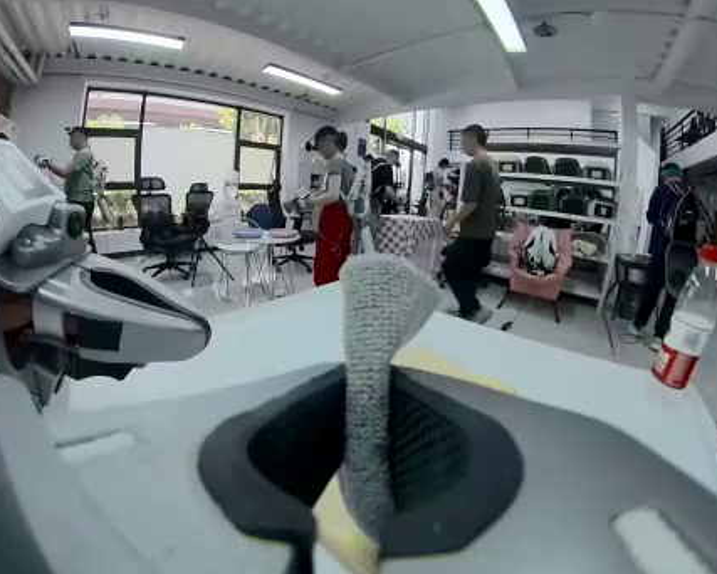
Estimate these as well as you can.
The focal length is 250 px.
What's the camera depth reading for the grey cloth at (370, 365)? Report lengths in m. Just the number. Answer: 0.09
does the surface at (575, 324) sit closer to the lens than the surface at (575, 271) does
Write 1 for yes and 0 for no. Answer: 1
Which of the surface at (529, 67) and the surface at (423, 106) is the camera farther from? Answer: surface at (423, 106)
Is the surface at (528, 168) nearer to the camera than the surface at (427, 7), or the other way round? Answer: surface at (427, 7)
How far away does the surface at (227, 34) sit from the point where this was shot? Report lengths in m. Just the number. Answer: 1.84
What is the true 3D distance from the surface at (427, 7) to the grey cloth at (370, 365)? Report lengths in m. Just the number. Answer: 2.91
